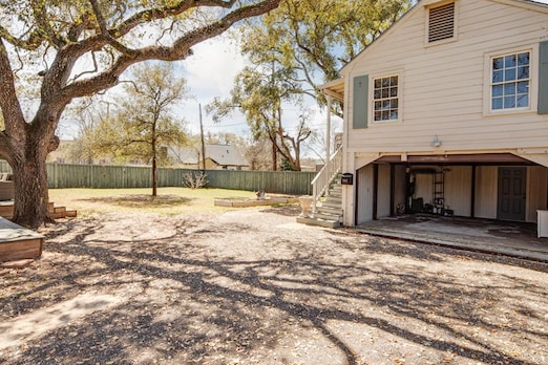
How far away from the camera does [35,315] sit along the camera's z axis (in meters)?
3.83

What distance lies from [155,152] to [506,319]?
55.7 feet

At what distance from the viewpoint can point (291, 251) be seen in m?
6.90

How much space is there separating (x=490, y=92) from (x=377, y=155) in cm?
306

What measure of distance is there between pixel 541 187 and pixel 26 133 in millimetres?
15719

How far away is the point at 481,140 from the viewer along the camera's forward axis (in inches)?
293

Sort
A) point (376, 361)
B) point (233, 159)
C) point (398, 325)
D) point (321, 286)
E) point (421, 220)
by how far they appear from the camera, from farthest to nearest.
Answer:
point (233, 159)
point (421, 220)
point (321, 286)
point (398, 325)
point (376, 361)

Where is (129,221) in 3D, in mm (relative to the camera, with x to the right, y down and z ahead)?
(-4494, 1209, 10074)

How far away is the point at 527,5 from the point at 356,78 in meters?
4.13

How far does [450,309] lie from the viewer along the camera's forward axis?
4.05 meters

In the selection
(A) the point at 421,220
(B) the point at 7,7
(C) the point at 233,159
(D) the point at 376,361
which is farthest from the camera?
(C) the point at 233,159

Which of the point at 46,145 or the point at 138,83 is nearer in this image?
the point at 46,145

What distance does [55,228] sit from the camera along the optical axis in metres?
8.58

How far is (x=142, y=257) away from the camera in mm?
6276

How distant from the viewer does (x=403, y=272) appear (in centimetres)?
557

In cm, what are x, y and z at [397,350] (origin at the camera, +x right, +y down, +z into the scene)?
(117, 160, 311)

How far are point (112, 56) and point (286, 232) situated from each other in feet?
23.6

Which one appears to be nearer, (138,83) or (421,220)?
(421,220)

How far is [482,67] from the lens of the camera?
734cm

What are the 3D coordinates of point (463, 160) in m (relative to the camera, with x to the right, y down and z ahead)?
(4.88, -0.56, 8.14)

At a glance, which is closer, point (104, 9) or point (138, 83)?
point (104, 9)

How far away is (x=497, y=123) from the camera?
722 centimetres

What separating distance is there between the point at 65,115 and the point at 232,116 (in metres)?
9.77
